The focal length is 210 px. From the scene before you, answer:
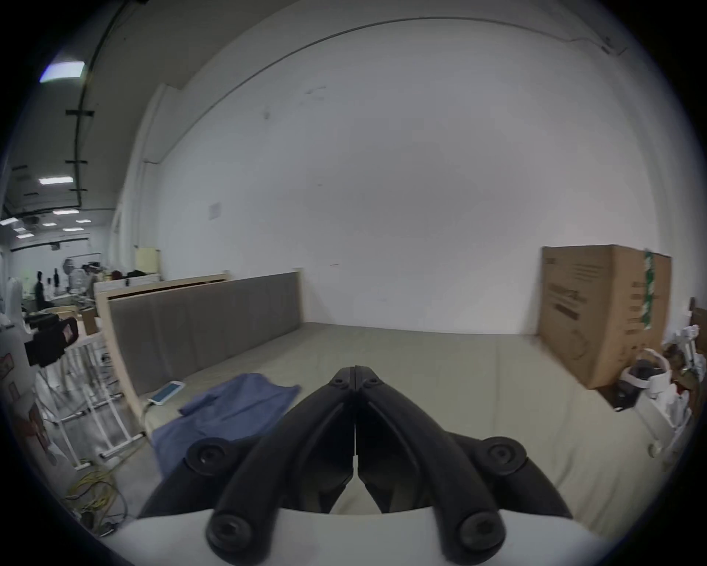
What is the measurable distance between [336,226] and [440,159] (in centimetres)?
76.6

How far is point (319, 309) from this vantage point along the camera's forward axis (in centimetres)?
142.8

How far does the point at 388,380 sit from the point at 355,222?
920 millimetres

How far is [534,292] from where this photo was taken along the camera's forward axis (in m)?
0.884

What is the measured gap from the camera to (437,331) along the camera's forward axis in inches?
44.64

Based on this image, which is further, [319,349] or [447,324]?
[447,324]

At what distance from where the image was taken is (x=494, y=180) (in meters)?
0.899

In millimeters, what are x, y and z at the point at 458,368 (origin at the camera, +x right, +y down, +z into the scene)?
(411, 331, 707)

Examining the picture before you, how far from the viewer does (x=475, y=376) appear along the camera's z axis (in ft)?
2.060

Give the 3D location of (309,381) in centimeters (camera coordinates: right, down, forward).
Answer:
(-16.0, 35.5, 69.2)

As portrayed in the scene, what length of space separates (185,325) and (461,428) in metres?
1.007

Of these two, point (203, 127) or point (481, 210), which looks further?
point (203, 127)

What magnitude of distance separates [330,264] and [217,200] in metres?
1.521

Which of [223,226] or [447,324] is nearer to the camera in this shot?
[447,324]

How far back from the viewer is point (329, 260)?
4.423ft

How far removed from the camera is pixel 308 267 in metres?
1.420

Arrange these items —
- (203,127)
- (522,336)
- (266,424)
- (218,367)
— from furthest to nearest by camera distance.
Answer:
(203,127) → (522,336) → (218,367) → (266,424)

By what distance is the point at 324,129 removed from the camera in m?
1.242

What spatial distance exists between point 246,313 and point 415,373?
0.835m

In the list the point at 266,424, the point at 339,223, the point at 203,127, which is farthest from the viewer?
the point at 203,127

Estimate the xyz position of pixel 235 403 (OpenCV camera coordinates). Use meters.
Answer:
(-0.362, 0.369, 0.507)

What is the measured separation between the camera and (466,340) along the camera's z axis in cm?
96.4

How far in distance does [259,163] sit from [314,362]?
65.08 inches
